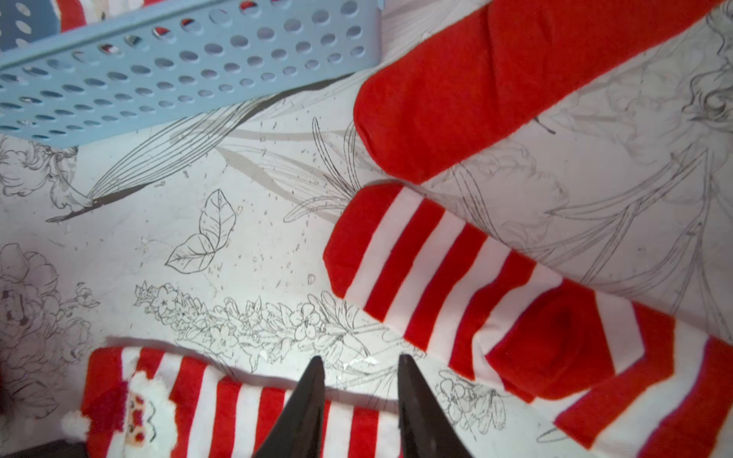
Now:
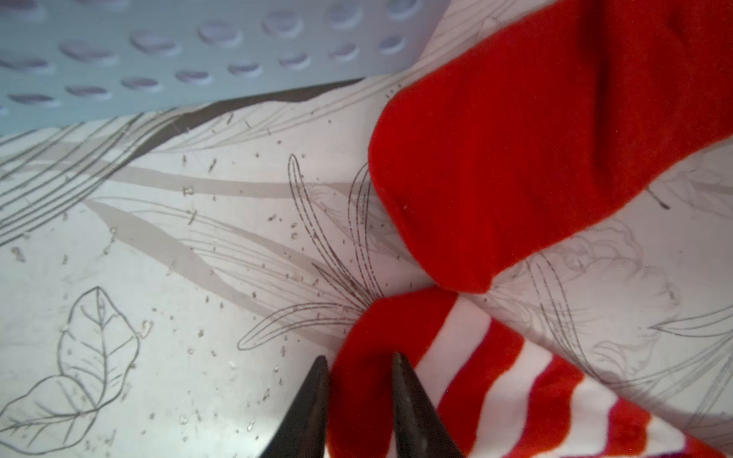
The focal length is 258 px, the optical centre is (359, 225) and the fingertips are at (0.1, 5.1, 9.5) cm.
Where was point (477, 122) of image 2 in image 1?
[414, 88]
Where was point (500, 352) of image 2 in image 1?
[429, 218]
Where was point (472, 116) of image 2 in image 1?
[411, 86]
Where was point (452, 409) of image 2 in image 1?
[400, 253]
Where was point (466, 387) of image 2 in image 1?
[410, 241]
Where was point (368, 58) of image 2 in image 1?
[348, 60]
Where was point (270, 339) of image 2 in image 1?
[300, 216]
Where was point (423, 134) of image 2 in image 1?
[382, 98]
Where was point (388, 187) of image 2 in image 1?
[363, 128]
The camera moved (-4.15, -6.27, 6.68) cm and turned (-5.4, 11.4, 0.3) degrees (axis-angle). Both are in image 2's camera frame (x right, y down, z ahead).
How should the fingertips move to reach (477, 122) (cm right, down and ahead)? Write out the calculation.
Match in image 1: (414, 88)
Lens distortion: small
Corrected for the turn = (414, 88) rotated by (5.4, -11.4, -0.3) degrees = (363, 58)
Disparity in x = 363 - 477 = -114 px
Pixels from centre = 363 - 359 = 4 px
Depth = (focal length * move right - pixels from centre * move ahead) / disparity = (258 * (-4.15) - 4 * 6.68) / (-114) = (-1070.7 - 26.72) / (-114) = -1097.42 / (-114) = 9.6 cm
Right of the camera ≈ 4.4 cm
Down from the camera ≈ -3.6 cm
From the fingertips = (right, down, depth) - fingertips = (4.4, -3.6, 9.6) - (0.1, 5.1, 9.5) = (4.3, -8.7, 0.1) cm
Between the fingers? no
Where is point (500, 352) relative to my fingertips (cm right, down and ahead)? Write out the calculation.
Match in image 1: (429, 218)
Lens distortion: small
Corrected for the turn = (429, 218) rotated by (5.4, -11.4, -0.3) degrees = (376, 194)
Disparity in y = 194 - 352 = -158 px
Pixels from centre = 194 - 225 = -31 px
Depth = (focal length * move down - pixels from centre * move ahead) / disparity = (258 * (-6.27) - (-31) * 6.68) / (-158) = (-1617.66 - (-207.08)) / (-158) = -1410.58 / (-158) = 8.9 cm
Right of the camera ≈ 4.9 cm
Down from the camera ≈ 4.1 cm
From the fingertips = (right, down, depth) - fingertips = (4.9, 4.1, 8.9) - (0.1, 5.1, 9.5) = (4.8, -1.0, -0.6) cm
Between the fingers? maybe
